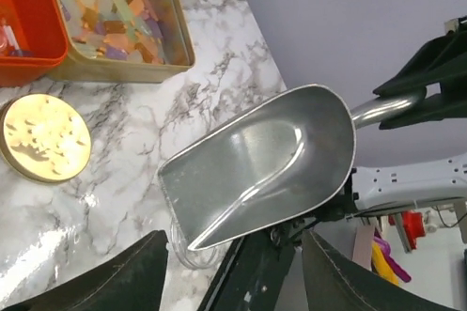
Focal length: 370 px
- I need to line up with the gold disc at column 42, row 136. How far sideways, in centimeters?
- Left by 18.2 centimeters.
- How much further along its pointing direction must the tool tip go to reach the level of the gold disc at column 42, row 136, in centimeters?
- About 16.8 centimeters.
